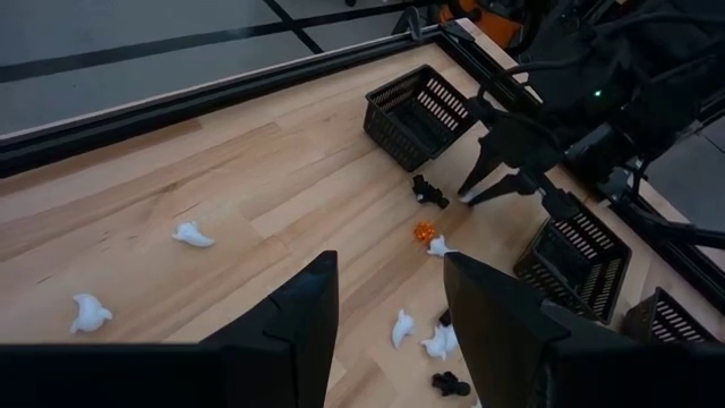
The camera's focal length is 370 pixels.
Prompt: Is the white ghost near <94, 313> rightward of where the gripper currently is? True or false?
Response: false

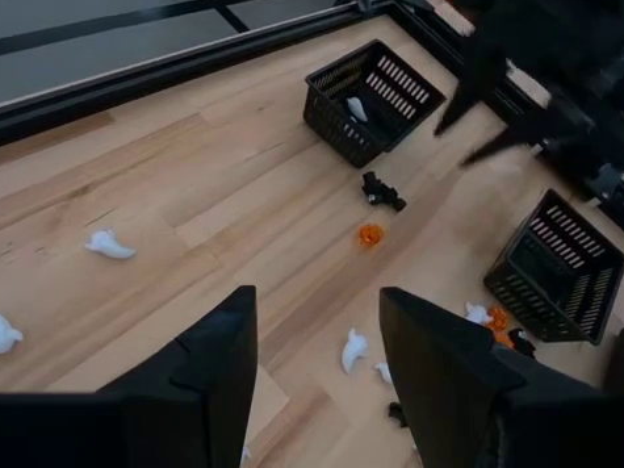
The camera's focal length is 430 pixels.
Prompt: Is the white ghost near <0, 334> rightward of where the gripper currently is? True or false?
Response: false

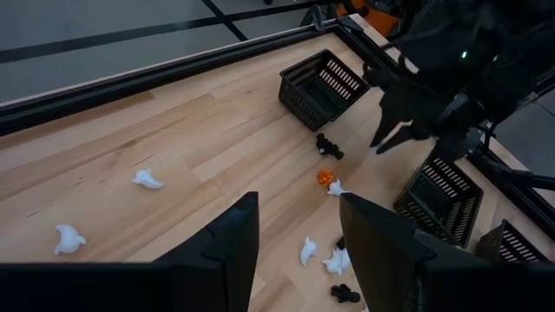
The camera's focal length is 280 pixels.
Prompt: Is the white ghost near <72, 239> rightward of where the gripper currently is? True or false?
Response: false

